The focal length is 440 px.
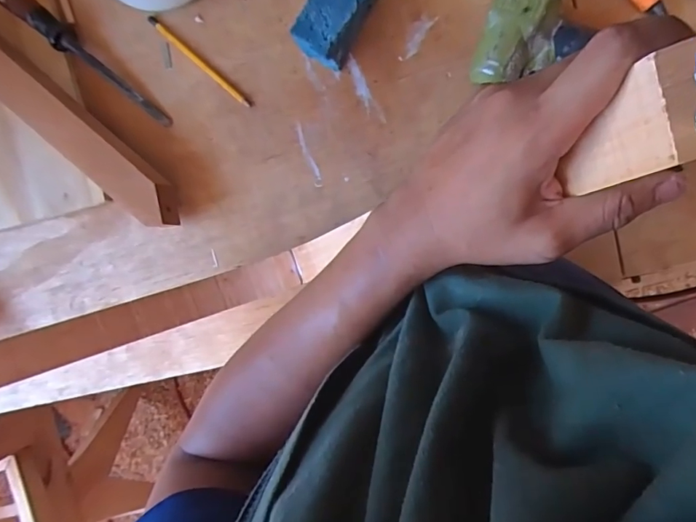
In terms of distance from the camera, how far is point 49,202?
1.907 ft

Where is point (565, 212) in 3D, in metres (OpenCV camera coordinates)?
(0.103, -0.022, 0.203)

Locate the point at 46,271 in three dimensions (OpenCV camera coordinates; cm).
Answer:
(-38.5, 1.7, 60.1)

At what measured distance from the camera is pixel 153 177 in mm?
553

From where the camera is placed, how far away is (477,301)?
0.24 meters

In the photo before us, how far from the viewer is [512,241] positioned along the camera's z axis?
0.21 m

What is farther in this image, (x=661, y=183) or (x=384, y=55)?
(x=384, y=55)

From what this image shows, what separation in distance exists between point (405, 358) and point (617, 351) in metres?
0.10

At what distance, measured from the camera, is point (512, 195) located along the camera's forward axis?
0.20 metres

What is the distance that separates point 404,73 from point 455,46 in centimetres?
6.1

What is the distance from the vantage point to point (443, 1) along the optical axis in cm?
49.5

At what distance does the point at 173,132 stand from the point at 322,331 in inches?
15.54

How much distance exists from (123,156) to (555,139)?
47.9 centimetres

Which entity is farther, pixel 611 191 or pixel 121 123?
pixel 121 123

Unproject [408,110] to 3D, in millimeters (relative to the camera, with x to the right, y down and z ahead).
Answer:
(70, -169, 511)

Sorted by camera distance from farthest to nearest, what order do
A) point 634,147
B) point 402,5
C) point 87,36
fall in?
point 87,36
point 402,5
point 634,147

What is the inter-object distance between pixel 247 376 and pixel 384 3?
0.43 m

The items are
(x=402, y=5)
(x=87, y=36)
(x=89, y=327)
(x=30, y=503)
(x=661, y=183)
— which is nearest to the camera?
(x=661, y=183)

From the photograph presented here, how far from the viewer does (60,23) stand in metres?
0.55

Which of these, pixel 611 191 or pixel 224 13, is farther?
pixel 224 13

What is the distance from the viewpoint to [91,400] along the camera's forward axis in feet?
5.00

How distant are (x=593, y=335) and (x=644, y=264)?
35.4 cm

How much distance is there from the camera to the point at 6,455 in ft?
3.21
